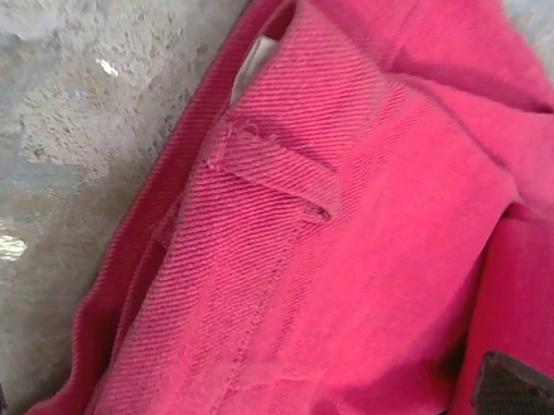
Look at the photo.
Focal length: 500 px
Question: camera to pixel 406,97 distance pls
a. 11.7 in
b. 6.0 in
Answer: b

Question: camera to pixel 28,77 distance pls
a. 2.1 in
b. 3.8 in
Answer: b

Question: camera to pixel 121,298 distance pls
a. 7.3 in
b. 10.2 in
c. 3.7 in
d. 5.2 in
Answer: d

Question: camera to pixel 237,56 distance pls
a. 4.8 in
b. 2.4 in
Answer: a

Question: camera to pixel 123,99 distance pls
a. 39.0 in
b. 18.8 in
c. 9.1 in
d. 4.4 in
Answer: d

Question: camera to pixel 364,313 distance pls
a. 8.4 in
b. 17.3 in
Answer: a

